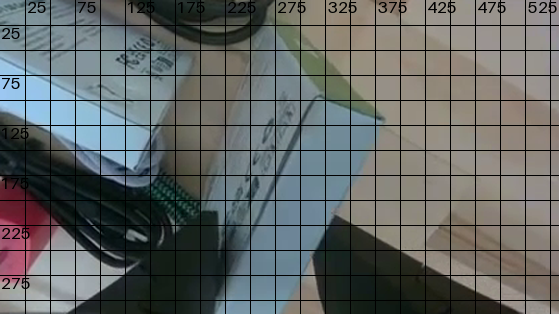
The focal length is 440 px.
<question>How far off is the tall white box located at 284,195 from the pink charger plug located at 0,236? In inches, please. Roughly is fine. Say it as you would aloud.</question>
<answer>six inches</answer>
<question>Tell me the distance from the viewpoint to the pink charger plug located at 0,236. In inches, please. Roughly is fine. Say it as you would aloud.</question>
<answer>seven inches</answer>
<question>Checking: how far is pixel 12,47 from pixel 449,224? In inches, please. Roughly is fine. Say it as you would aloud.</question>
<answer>eight inches</answer>
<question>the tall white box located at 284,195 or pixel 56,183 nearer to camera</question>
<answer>the tall white box located at 284,195</answer>
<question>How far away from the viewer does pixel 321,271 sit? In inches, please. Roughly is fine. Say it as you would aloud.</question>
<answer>four inches</answer>
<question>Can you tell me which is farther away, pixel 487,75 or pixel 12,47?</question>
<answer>pixel 487,75</answer>
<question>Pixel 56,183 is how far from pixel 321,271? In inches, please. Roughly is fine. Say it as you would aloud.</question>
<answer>six inches</answer>
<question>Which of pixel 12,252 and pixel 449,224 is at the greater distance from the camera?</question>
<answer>pixel 449,224</answer>
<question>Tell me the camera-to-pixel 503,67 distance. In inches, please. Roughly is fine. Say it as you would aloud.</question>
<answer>eight inches</answer>
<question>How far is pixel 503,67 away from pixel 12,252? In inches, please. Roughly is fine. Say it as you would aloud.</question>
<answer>nine inches</answer>
